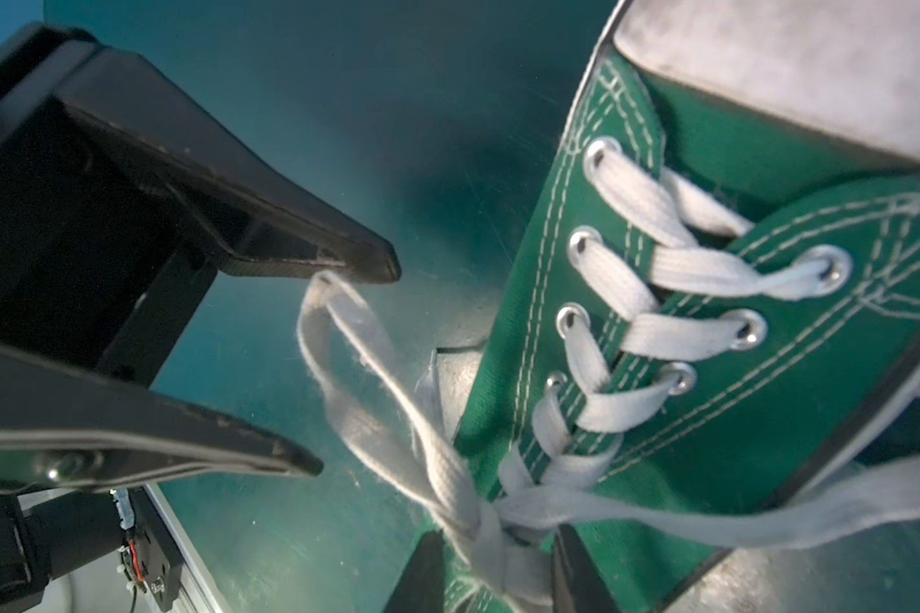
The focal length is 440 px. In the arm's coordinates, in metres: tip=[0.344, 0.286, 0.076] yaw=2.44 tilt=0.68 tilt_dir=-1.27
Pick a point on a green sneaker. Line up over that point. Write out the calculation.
Green sneaker: pixel (833, 128)
Going straight down, the gripper lands at: (483, 551)
Offset right in the picture ≈ 0.056 m
Offset up in the picture ≈ 0.078 m
Picture right, in the arm's axes = (cos(yaw), sin(yaw)) = (cos(2.44), sin(2.44)) = (-0.764, 0.645)
Picture up, in the arm's axes = (-sin(yaw), cos(yaw)) = (-0.645, -0.764)
Move = offset right × picture right + offset up × picture up = 0.056 × (-0.764, 0.645) + 0.078 × (-0.645, -0.764) = (-0.093, -0.023) m
New position = tip + move = (0.344, 0.286) + (-0.093, -0.023) = (0.251, 0.263) m
Length of the move = √((-0.093)² + (-0.023)²) = 0.096 m
Lined up before the move (within 0.02 m)? 0.096 ≥ 0.02, so no
